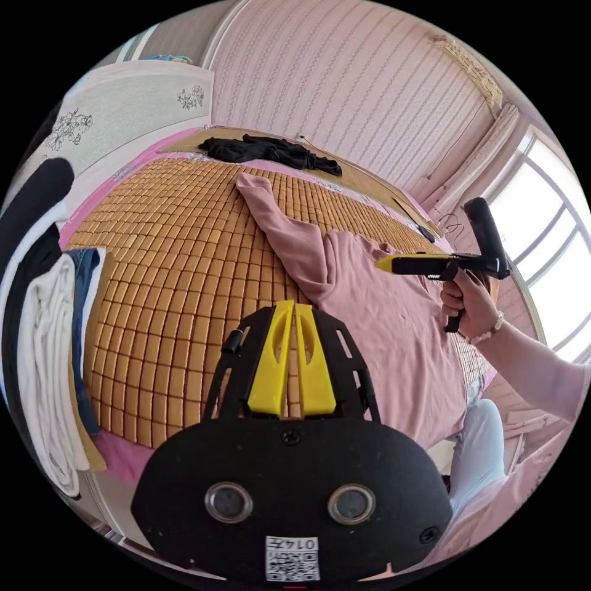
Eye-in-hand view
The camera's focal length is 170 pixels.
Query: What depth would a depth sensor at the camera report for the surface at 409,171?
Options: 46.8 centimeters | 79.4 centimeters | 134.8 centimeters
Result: 134.8 centimeters
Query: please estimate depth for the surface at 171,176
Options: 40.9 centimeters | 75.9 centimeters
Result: 40.9 centimeters
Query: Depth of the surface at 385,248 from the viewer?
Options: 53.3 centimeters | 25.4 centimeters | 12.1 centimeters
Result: 53.3 centimeters
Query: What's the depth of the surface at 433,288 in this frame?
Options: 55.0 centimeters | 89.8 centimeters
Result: 55.0 centimeters
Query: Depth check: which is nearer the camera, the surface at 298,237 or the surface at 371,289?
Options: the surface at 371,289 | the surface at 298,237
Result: the surface at 298,237
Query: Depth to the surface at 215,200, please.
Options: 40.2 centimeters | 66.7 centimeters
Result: 40.2 centimeters
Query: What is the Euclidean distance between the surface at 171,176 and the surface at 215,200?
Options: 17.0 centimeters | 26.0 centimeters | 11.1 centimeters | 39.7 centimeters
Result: 26.0 centimeters
